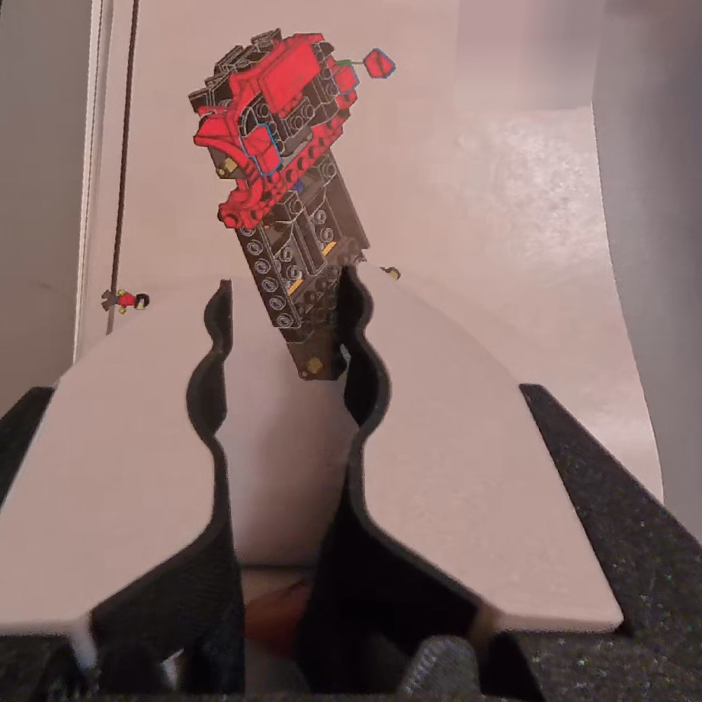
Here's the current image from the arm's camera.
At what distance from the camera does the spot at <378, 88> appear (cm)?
~16.0 cm
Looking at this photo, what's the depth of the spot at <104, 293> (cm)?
~14.1 cm
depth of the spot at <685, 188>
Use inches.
~6.5 in
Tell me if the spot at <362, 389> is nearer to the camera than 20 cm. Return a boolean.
True
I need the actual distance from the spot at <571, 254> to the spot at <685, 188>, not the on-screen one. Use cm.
~3.7 cm
